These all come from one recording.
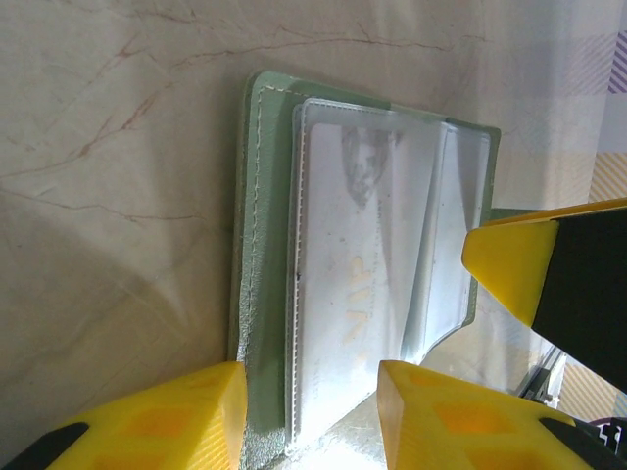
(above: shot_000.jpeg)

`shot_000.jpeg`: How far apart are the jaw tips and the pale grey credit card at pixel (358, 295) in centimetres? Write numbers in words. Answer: three centimetres
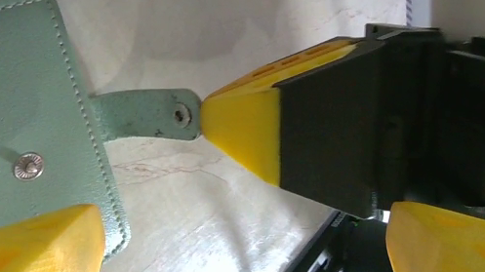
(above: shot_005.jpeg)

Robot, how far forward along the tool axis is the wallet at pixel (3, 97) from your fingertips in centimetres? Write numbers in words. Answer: four centimetres
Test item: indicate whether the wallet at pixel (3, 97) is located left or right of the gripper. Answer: left
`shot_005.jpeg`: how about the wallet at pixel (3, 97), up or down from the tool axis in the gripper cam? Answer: up
